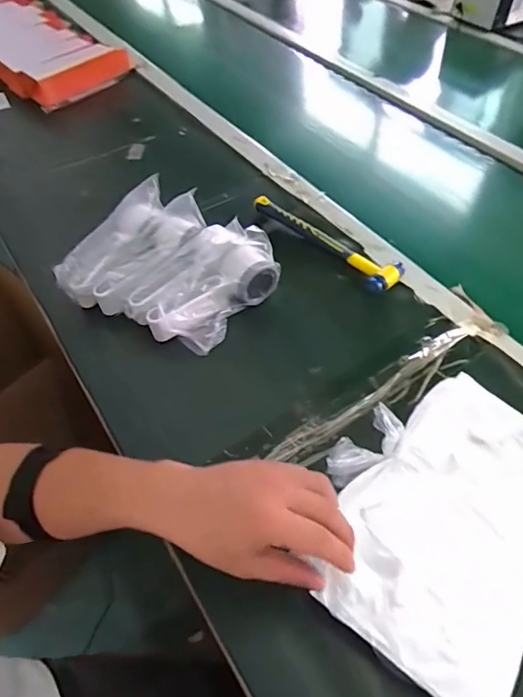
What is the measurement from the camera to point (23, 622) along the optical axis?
1.04m

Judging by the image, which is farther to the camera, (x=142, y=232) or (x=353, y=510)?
(x=142, y=232)

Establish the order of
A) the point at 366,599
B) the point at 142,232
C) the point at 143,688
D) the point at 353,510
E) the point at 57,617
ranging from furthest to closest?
the point at 57,617 > the point at 142,232 > the point at 143,688 > the point at 353,510 > the point at 366,599

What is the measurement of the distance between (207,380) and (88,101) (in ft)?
2.36

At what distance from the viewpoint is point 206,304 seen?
22.70 inches

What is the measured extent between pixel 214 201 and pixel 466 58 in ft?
2.67

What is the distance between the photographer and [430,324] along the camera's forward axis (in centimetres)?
58.6

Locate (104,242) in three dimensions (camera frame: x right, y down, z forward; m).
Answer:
(-0.203, -0.137, 0.623)

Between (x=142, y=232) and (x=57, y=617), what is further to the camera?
(x=57, y=617)

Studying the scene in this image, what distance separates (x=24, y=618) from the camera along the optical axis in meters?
1.05

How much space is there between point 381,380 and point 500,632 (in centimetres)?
26.3

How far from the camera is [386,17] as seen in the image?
1.81 metres

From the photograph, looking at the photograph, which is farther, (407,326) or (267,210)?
(267,210)

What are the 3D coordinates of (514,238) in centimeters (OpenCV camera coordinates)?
(53.8, -23.4, 102.8)

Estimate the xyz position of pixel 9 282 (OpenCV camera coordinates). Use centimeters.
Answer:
(-46.8, -12.3, 89.6)

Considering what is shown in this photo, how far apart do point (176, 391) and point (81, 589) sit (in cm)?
78.1

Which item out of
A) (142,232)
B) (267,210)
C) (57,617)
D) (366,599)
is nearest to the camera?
(366,599)

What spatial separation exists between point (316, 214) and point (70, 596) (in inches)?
38.36

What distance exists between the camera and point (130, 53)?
1.04 metres

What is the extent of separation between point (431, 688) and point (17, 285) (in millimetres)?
880

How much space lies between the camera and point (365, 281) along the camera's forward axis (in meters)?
0.63

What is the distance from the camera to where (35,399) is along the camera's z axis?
2.500 feet

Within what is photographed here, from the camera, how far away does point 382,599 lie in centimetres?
36.2
